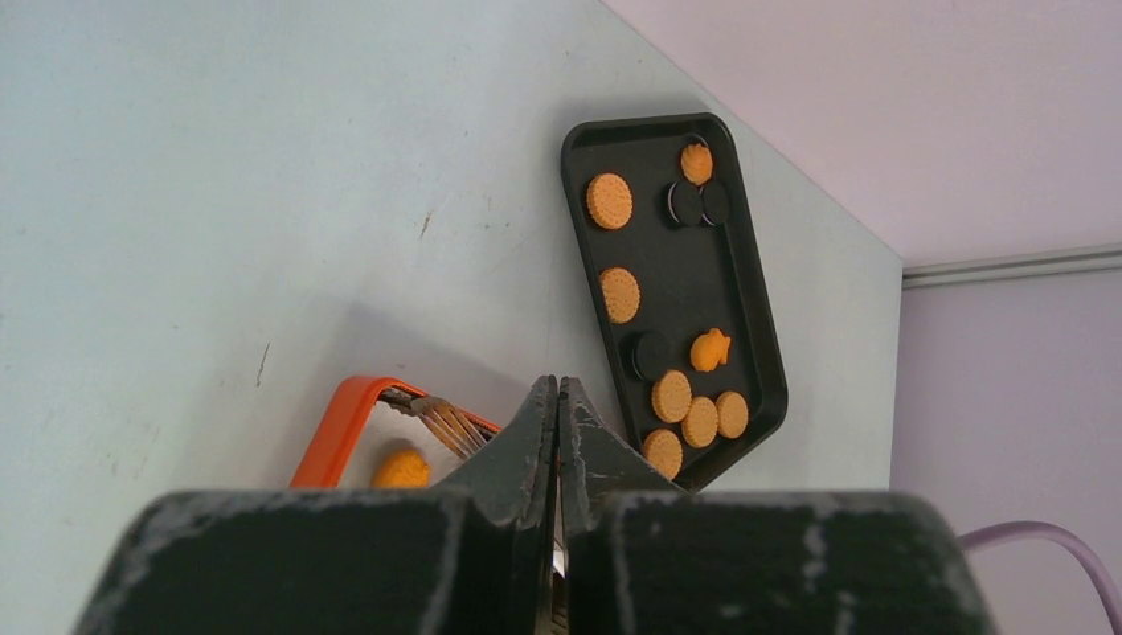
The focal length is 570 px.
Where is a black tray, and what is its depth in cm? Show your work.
Position in the image: (691, 263)
Endpoints: (638, 120), (722, 471)
Span in the image = sqrt((722 - 638)^2 + (471 - 120)^2) = 361 px
Physical span ≈ 34.3 cm
Depth = focal length * physical span / span in the image = 570 * 34.3 / 361 = 54.2 cm
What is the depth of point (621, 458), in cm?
9.0
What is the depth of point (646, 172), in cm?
53.9
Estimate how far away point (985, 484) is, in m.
0.787
